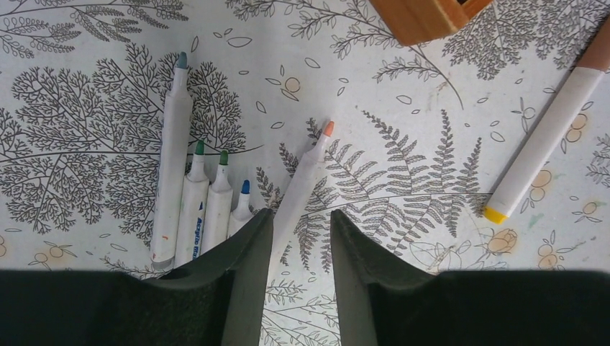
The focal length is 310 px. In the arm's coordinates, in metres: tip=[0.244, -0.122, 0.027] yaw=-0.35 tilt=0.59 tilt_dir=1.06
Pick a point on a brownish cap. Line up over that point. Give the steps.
Brownish cap: at (595, 58)
Going straight down, the gripper lands at: (297, 201)
Error right in the picture ≈ 0.153 m
Error up in the picture ≈ 0.073 m
Picture right, in the arm's axes = (cos(yaw), sin(yaw)) = (cos(-0.35), sin(-0.35)) = (0.939, -0.343)
Picture up, in the arm's axes = (-sin(yaw), cos(yaw)) = (0.343, 0.939)
Move = error right * picture right + error up * picture up = 0.153 * (0.939, -0.343) + 0.073 * (0.343, 0.939) = (0.169, 0.016) m
Goal = tip + move = (0.244, -0.122) + (0.169, 0.016) = (0.413, -0.106) m
Distance to move = sqrt(0.169^2 + 0.016^2) = 0.170 m
Lined up before the move (within 0.02 m)? 0.170 >= 0.02, so no
